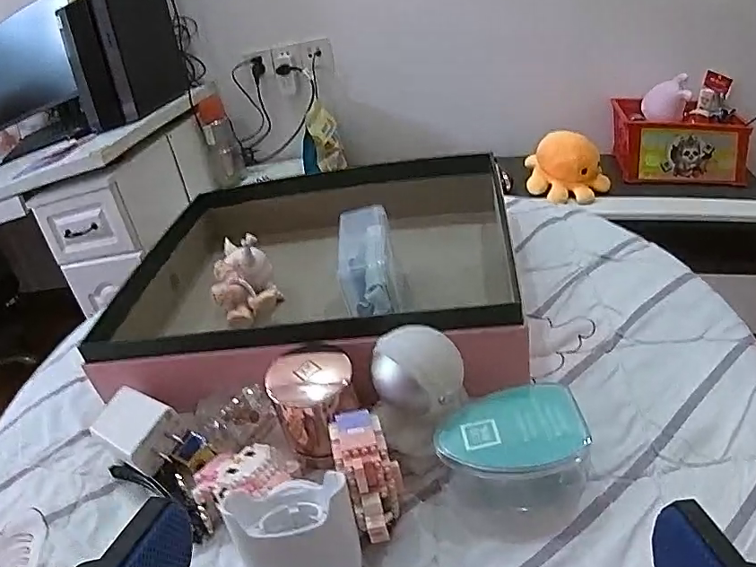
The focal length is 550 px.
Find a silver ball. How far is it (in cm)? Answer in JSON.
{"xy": [416, 370], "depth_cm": 25.0}
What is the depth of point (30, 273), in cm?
194.2
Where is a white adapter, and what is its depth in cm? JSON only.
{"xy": [133, 420], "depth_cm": 28.1}
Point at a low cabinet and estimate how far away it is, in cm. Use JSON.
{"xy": [697, 222], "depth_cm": 106.7}
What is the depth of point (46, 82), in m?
1.230
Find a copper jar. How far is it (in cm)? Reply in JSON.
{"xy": [307, 403], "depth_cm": 25.8}
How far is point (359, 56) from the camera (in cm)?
130.0
